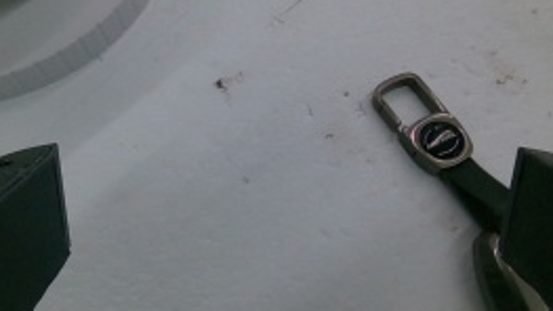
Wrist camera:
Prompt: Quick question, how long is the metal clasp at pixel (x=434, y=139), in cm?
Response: I'd put the metal clasp at pixel (x=434, y=139) at 4.2 cm.

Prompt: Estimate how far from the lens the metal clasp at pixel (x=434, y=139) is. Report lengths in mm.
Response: The depth is 169 mm.

